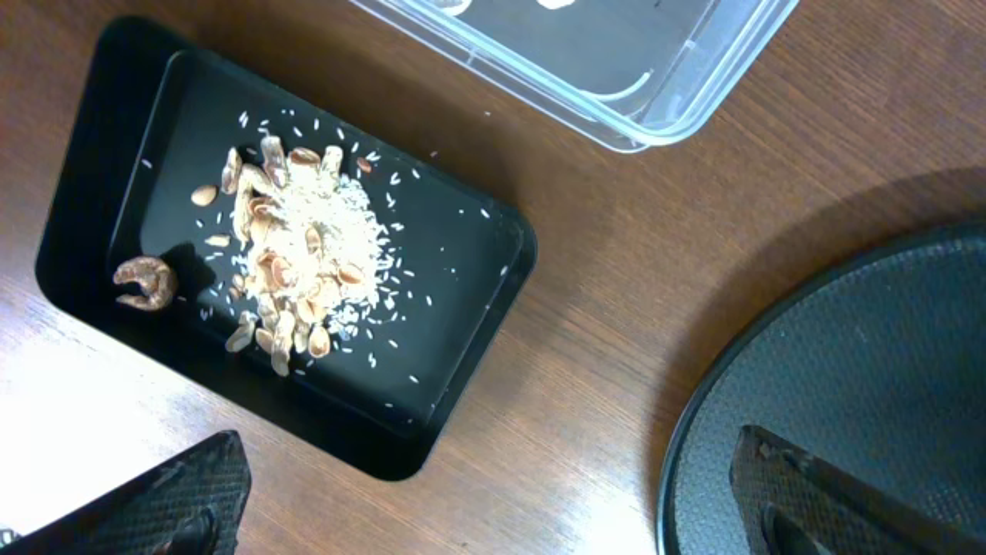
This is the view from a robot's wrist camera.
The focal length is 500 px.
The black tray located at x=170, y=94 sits 0.308 meters from the camera.
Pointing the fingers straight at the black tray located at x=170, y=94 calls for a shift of 0.202 meters to the left and 0.040 meters up.
